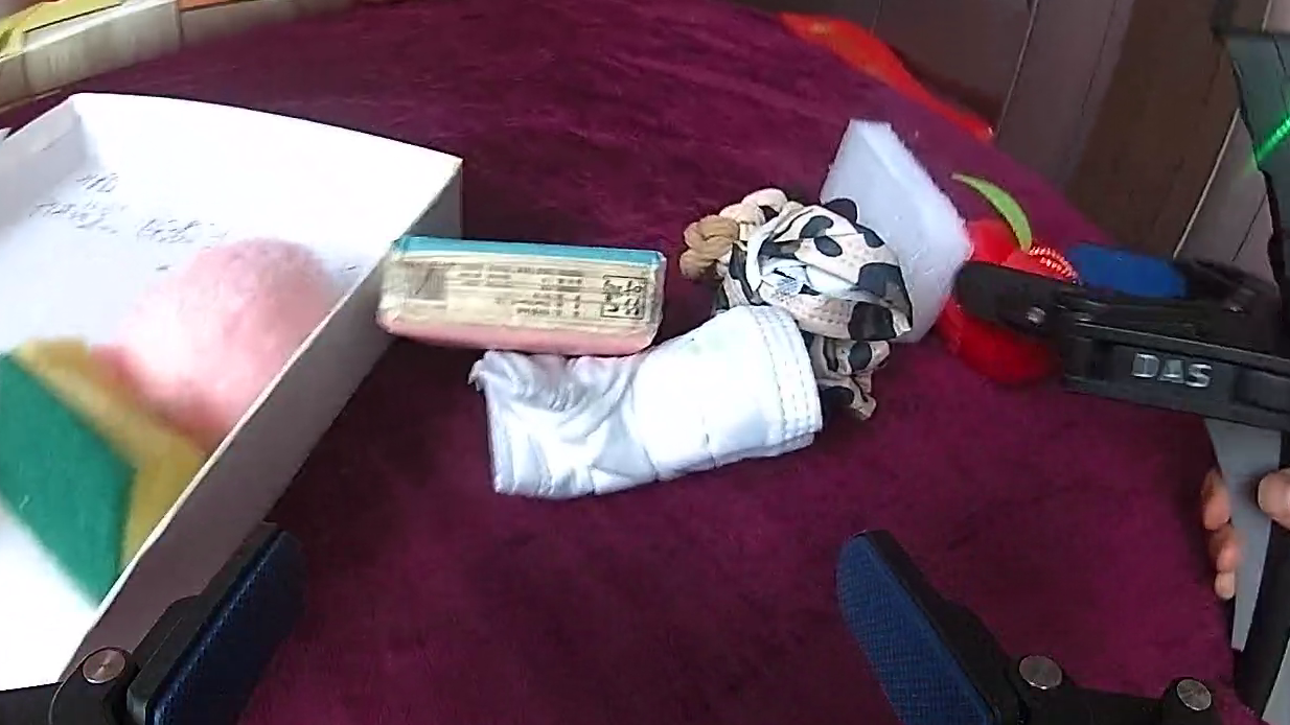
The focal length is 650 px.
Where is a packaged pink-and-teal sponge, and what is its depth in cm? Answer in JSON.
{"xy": [524, 301], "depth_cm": 16.5}
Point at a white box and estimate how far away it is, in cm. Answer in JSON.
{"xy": [328, 346], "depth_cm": 15.8}
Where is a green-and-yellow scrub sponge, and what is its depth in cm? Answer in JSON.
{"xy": [77, 461], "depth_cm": 10.4}
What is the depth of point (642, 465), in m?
0.155
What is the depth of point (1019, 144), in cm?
57.1
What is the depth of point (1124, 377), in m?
0.123
